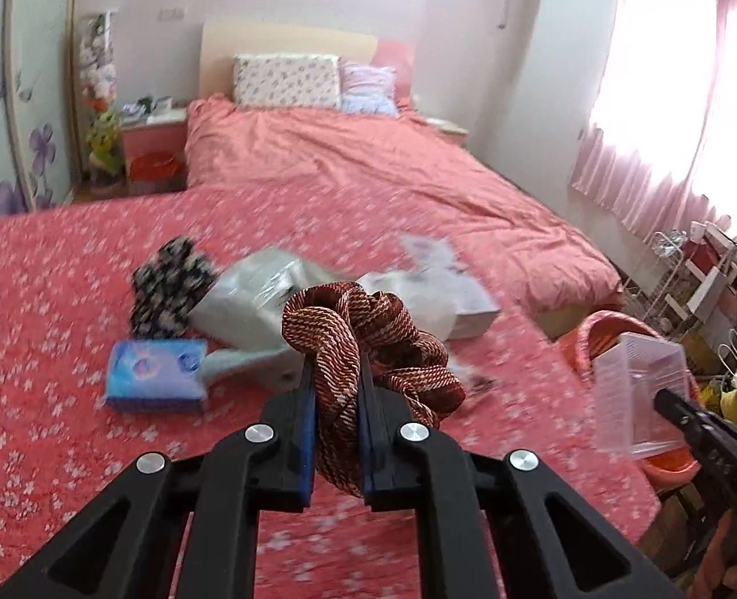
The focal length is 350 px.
In the real scene, the spot at column 268, row 4 and the spot at column 307, row 86 are separated by 0.7 m, point to point.
Relative to the camera, the spot at column 268, row 4 sits at a depth of 1.6 m.
The distance from the camera to the spot at column 624, row 203 is 2.0 m.
The real-world distance between the spot at column 203, row 54 and the spot at column 379, row 468 is approximately 2.3 m.
From where the picture was taken, the spot at column 203, row 54 is about 1.6 m away.
The camera is separated from the spot at column 307, row 86 by 1.8 m.
From the camera's viewpoint, the farther of the spot at column 361, row 59 and the spot at column 271, row 437 is the spot at column 361, row 59.
